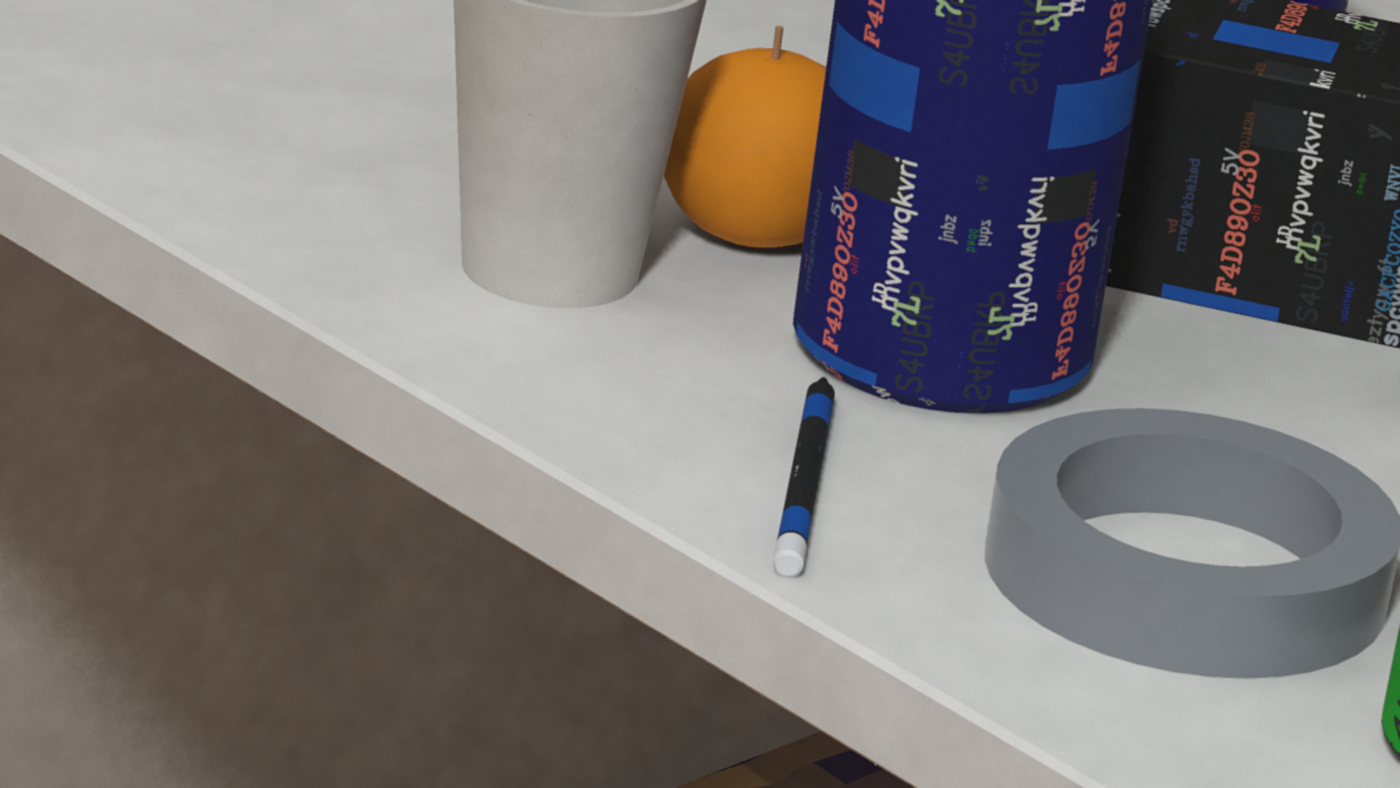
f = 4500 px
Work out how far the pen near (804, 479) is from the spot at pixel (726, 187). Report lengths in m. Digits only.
0.15
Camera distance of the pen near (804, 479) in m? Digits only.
1.21
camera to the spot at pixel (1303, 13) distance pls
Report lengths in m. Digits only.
1.38
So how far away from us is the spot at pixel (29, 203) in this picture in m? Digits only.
1.37
